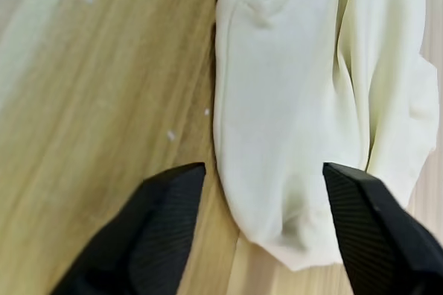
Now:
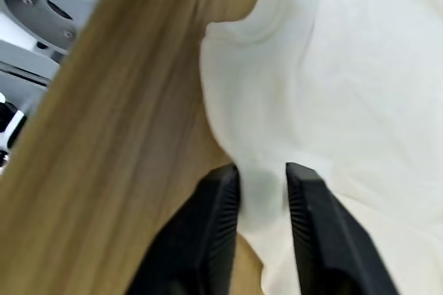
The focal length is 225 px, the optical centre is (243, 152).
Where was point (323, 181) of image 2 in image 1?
on the gripper
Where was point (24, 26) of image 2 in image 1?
out of view
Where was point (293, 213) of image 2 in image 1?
on the gripper
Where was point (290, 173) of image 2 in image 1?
on the gripper
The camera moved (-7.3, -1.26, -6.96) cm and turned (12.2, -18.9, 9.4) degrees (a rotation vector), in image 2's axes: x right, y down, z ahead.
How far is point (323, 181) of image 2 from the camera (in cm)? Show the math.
In image 1: it moves with the camera, so can't triangulate
Estimated depth ≈ 7.7 cm
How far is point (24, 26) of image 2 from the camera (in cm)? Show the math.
In image 1: out of view, so can't triangulate
Estimated depth ≈ 17.3 cm
